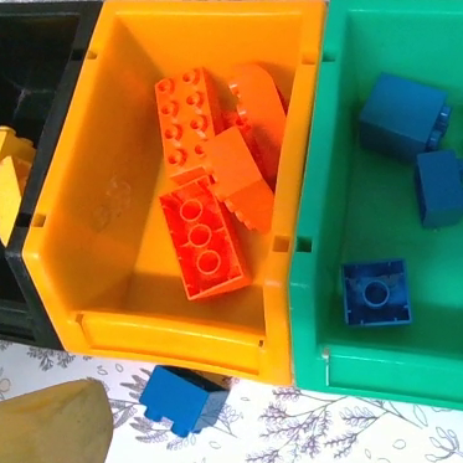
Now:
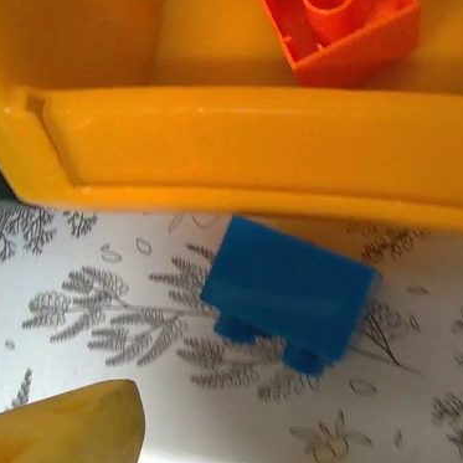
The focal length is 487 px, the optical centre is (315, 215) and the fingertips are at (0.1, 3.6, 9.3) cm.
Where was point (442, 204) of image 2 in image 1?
[235, 369]
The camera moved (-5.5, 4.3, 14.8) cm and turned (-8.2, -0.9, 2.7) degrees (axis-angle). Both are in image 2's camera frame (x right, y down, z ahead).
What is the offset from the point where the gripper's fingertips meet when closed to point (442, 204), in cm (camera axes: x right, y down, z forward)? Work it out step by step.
Match in image 1: (235, 369)
Lens distortion: small
Corrected for the turn = (235, 369) rotated by (8.2, 0.9, -2.7) degrees = (251, 298)
Parallax in x = 251 - 442 = -191 px
Pixels from centre = 251 - 315 = -64 px
Depth = (focal length * move right - pixels from centre * move ahead) / parallax = (487 * (-5.5) - (-64) * 14.8) / (-191) = (-2678.5 - (-947.2)) / (-191) = -1731.3 / (-191) = 9.1 cm
Right of the camera = (x - centre x) * depth / focal length = (442 - 315) * 9.1 / 487 = 2.4 cm
Down from the camera = (y - centre y) * depth / focal length = (204 - 215) * 9.1 / 487 = -0.2 cm
Offset = (right, down, depth) - fingertips = (2.4, -0.2, 9.1) - (0.1, 3.6, 9.3) = (2.3, -3.8, -0.2) cm
Between the fingers? no
